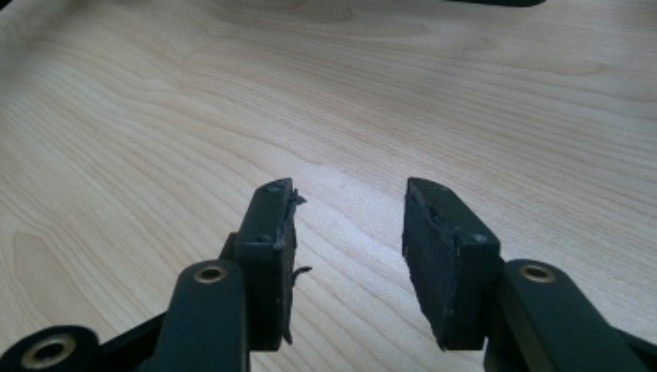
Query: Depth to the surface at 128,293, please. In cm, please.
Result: Somewhere near 18.2 centimetres.
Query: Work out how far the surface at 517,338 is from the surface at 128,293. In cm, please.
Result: Looks like 17.6 centimetres.
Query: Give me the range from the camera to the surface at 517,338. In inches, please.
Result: About 2.5 inches.
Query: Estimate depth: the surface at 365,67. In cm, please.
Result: The camera is 20.9 centimetres from the surface at 365,67.
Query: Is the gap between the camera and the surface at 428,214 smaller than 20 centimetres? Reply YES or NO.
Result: YES
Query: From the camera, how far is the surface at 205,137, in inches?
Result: Close to 8.6 inches.
